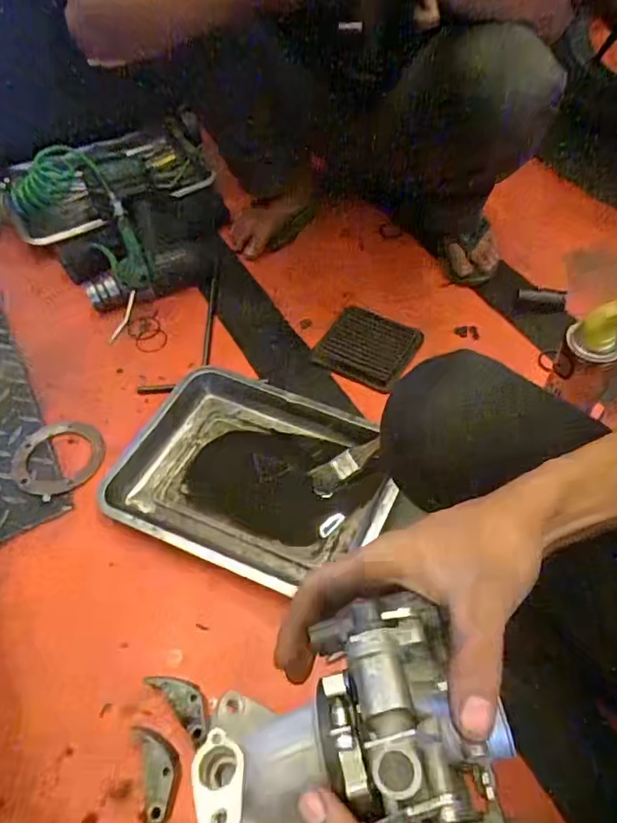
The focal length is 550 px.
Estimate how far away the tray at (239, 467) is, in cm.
72.8
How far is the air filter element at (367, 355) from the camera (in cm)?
86.5
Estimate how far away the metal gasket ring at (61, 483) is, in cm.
76.2
